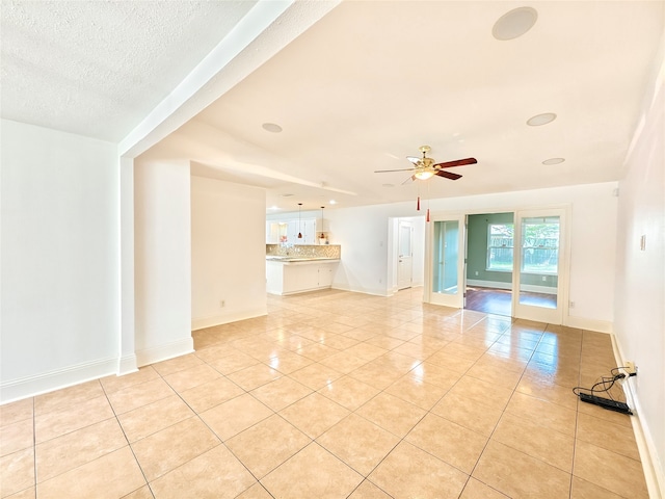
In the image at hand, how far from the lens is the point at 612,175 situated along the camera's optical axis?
412cm

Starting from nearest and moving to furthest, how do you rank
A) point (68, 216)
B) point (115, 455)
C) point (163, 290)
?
1. point (115, 455)
2. point (68, 216)
3. point (163, 290)

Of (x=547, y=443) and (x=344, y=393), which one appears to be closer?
(x=547, y=443)

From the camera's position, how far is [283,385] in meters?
2.79

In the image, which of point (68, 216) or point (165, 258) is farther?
point (165, 258)

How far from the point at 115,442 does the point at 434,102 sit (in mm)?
3758

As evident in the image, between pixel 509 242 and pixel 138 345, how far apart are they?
950cm

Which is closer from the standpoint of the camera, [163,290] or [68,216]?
[68,216]

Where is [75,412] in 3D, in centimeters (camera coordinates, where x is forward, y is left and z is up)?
(236, 224, -142)

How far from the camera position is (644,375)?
209cm

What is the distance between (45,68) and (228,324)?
13.0 ft

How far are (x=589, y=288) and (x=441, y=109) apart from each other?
447 centimetres

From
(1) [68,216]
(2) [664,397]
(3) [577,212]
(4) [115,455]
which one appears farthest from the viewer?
(3) [577,212]

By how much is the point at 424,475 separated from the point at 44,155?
165 inches

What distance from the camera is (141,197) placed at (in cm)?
325

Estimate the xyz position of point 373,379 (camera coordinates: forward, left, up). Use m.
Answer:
(2.90, -0.44, -1.39)

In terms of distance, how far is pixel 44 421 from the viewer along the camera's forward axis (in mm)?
2236

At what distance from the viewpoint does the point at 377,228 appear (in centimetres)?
752

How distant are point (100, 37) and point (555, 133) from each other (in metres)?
4.01

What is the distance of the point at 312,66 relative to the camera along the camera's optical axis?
200cm

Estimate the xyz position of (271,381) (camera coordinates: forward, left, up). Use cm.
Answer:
(287, 64, -139)

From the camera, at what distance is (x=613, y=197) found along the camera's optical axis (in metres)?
4.45

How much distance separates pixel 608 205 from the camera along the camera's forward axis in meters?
4.51
